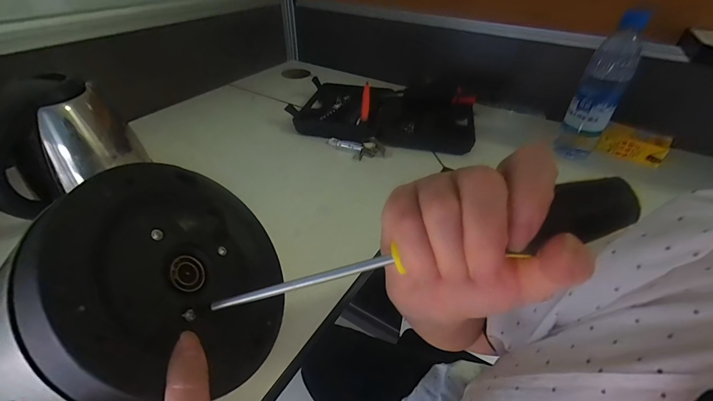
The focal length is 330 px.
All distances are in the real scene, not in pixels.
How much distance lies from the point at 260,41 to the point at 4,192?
67.2 centimetres

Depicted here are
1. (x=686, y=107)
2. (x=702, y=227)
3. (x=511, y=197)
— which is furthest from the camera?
(x=686, y=107)

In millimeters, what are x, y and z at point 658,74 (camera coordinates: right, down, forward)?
(460, -191, 500)

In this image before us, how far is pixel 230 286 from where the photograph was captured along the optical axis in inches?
9.11

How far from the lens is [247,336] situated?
21.6 cm

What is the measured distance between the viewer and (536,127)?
66.6 centimetres

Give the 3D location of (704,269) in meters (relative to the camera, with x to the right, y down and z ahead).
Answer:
(0.193, 0.038, 0.183)

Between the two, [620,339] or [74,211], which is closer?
[74,211]

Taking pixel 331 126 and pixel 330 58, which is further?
pixel 330 58

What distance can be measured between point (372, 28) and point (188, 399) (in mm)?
813

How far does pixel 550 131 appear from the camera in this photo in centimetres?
65.0

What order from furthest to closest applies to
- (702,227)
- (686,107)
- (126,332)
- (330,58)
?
(330,58), (686,107), (702,227), (126,332)

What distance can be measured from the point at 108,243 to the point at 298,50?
0.932m

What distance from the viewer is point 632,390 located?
0.173 m

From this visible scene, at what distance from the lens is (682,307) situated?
180mm

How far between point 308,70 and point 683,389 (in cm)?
93.8

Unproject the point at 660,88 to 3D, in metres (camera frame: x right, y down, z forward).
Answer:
(0.466, -0.172, 0.504)

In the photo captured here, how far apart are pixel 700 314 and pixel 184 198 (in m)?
0.312

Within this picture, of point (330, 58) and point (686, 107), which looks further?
point (330, 58)

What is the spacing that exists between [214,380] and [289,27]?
963 mm

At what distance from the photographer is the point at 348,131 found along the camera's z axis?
61.8cm

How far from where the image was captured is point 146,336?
0.168 m

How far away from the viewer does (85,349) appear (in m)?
0.144
